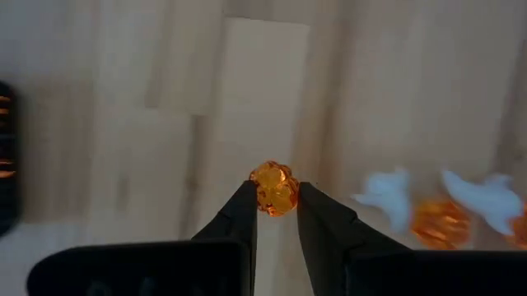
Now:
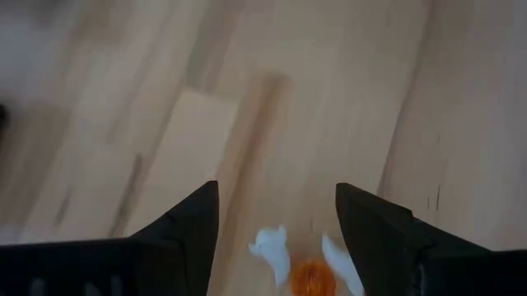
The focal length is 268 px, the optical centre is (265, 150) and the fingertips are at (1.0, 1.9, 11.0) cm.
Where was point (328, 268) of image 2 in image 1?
[457, 206]
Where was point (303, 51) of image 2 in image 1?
out of view
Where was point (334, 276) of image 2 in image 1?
[467, 214]
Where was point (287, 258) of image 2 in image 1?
[407, 202]
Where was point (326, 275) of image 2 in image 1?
[456, 215]
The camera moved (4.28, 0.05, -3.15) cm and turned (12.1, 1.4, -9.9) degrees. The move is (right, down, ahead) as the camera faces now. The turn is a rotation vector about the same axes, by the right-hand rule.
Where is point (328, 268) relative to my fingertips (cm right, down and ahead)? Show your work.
In image 1: (457, 206)
Lens distortion: small
Without the rotation = (457, 206) rotated by (-12.1, -1.4, 9.9) degrees = (445, 302)
Disparity in x = 445 − 328 = 117 px
Pixels from centre = 445 − 265 = 180 px
Depth = (focal length × move right − pixels from centre × move ahead) ÷ disparity = (268 × 4.28 − 180 × (-3.15)) ÷ 117 = (1147.04 − (-567)) ÷ 117 = 1714.04 ÷ 117 = 14.6 cm
Right of the camera = (x − centre x) × depth ÷ focal length = (328 − 265) × 14.6 ÷ 268 = 3.4 cm
Down from the camera = (y − centre y) × depth ÷ focal length = (268 − 150) × 14.6 ÷ 268 = 6.4 cm
Offset = (right, down, depth) − fingertips = (3.4, 6.4, 14.6) − (1.0, 1.9, 11.0) = (2.4, 4.5, 3.6) cm
Is that point where the fingertips would close? no
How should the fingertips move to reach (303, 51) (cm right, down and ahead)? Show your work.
In image 1: out of view, so can't triangulate
Depth by eye ≈ 16.9 cm
Right of the camera = (x − centre x) × depth ÷ focal length = (303 − 265) × 16.9 ÷ 268 = 2.4 cm
Down from the camera = (y − centre y) × depth ÷ focal length = (51 − 150) × 16.9 ÷ 268 = -6.2 cm
Offset = (right, down, depth) − fingertips = (2.4, -6.2, 16.9) − (1.0, 1.9, 11.0) = (1.4, -8.1, 5.9) cm
Is that point where the fingertips would close? no
